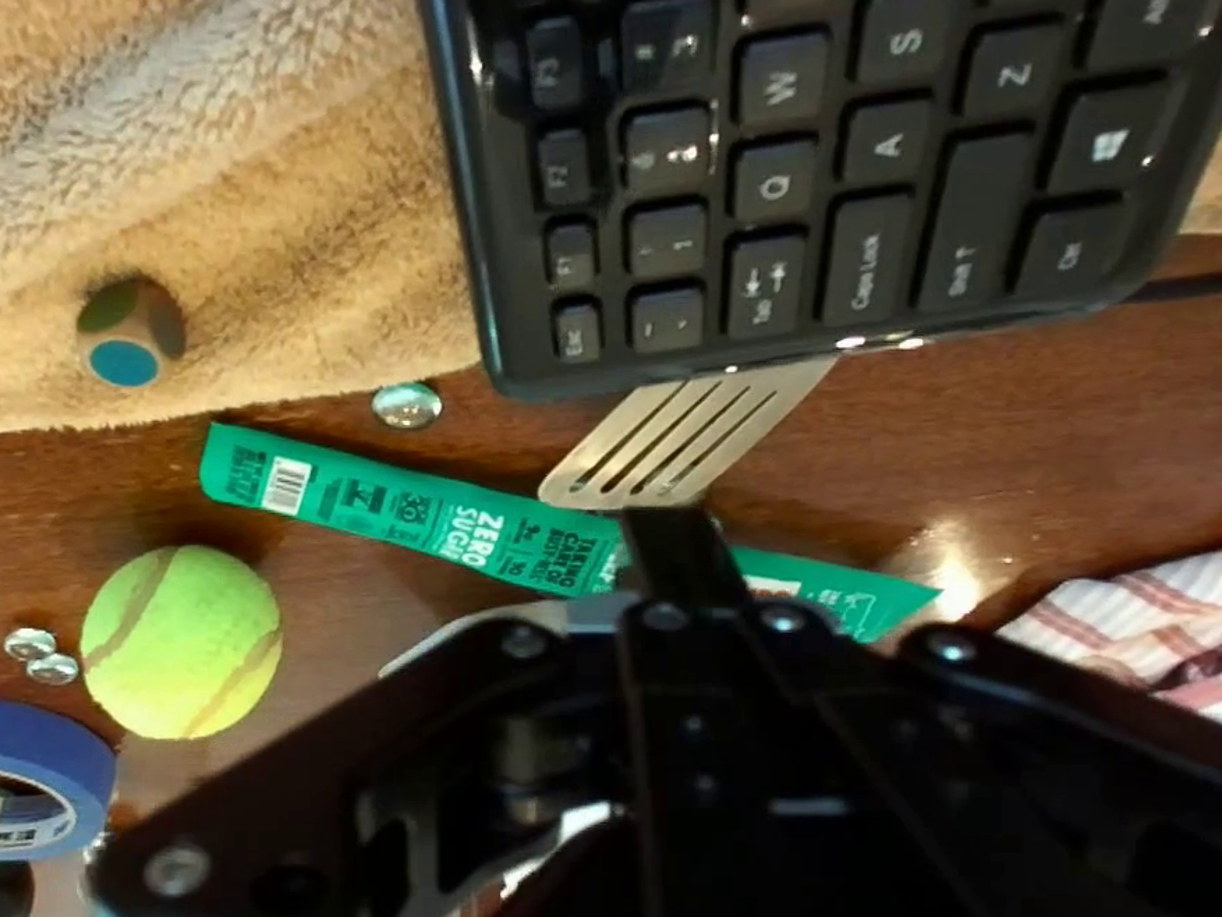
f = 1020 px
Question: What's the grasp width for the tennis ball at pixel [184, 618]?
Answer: It measures about 6.1 cm.

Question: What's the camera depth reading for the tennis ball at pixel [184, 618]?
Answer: Close to 31.3 cm.

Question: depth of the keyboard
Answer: That's 17.6 cm.

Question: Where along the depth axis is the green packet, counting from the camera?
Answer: Looks like 32.3 cm.

